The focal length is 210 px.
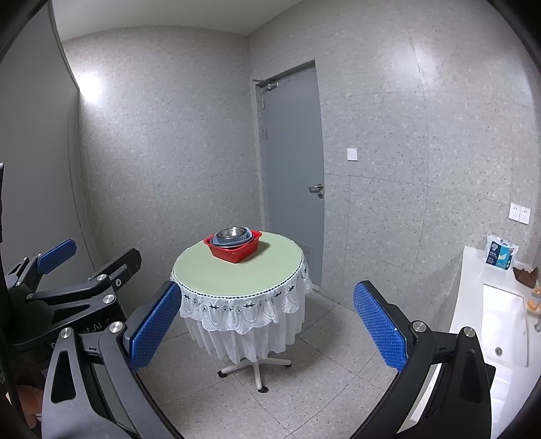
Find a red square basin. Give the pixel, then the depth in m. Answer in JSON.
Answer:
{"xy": [233, 252], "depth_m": 0.793}

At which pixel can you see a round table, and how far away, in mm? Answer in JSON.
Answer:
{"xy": [236, 274], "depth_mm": 743}

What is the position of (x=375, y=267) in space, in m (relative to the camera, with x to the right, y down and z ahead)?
(0.764, 0.306, 1.315)

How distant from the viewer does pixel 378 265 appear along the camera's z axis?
1.293 metres

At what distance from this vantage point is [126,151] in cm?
131.5

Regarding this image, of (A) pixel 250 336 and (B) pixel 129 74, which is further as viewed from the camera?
(B) pixel 129 74

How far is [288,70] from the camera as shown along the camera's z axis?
56.31 inches

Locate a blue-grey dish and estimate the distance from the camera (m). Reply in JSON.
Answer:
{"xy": [248, 236], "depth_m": 0.874}

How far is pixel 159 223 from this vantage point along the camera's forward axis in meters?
1.661

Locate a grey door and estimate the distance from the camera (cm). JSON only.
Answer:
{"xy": [292, 162], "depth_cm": 184.1}

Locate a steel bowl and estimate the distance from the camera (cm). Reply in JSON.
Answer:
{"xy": [232, 232], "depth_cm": 89.5}

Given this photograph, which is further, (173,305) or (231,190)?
(231,190)

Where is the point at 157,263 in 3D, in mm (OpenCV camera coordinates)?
(-1024, 365, 1713)

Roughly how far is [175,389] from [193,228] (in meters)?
1.418

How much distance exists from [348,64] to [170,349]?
239.0 cm

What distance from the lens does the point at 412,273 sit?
106.7 cm

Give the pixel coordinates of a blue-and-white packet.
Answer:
[500,256]

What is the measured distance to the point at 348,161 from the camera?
4.289 ft

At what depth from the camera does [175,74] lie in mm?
1344

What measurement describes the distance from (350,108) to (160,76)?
1552mm

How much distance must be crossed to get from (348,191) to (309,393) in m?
1.348

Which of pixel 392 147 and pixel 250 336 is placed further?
pixel 392 147

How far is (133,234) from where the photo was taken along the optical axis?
1518mm
